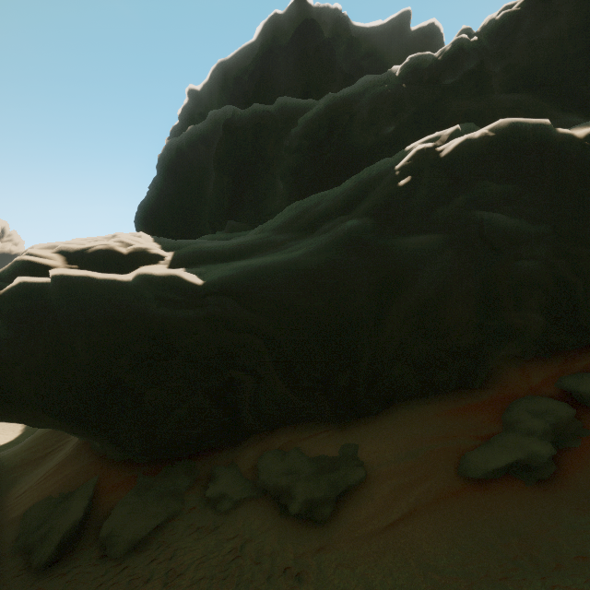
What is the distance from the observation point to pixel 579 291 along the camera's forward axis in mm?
9852

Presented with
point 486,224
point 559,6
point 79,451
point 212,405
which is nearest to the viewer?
point 486,224

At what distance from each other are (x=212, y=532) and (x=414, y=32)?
6221cm

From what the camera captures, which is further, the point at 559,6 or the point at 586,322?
the point at 559,6

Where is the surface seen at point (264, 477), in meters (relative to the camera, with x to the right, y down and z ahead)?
(-0.96, 5.71, 9.20)

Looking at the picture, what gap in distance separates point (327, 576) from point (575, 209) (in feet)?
39.2

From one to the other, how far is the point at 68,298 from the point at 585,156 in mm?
16966

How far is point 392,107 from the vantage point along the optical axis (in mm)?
18328

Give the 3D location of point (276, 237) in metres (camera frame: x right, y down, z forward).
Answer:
(-0.83, -2.53, 12.97)

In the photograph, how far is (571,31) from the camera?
17.0 meters

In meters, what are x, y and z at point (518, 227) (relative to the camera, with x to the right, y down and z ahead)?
(6.52, -1.98, 8.60)

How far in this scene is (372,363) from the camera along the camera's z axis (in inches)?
363

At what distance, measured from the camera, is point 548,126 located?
31.4 ft

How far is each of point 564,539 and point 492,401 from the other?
3.72 metres

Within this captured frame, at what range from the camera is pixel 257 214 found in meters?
26.2

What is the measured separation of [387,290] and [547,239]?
5117 mm

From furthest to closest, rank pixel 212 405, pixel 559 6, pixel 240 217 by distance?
1. pixel 240 217
2. pixel 559 6
3. pixel 212 405

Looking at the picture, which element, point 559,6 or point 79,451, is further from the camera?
point 559,6

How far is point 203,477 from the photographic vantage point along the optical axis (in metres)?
10.7

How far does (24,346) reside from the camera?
9930mm

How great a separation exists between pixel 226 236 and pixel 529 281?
671 inches

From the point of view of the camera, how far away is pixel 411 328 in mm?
9758
